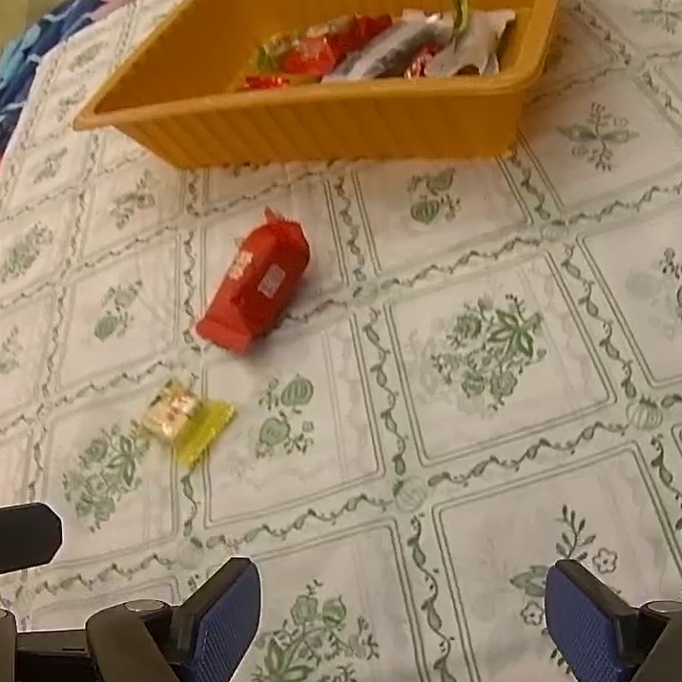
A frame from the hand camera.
Operator: If this photo were rotated 360 degrees, which side would the orange plastic tray at 195,72 be on, right or left?
Robot: left
Operator: Which side of the orange plastic tray at 195,72 would you tap to send it away from the middle of the picture, left or right?
Robot: right
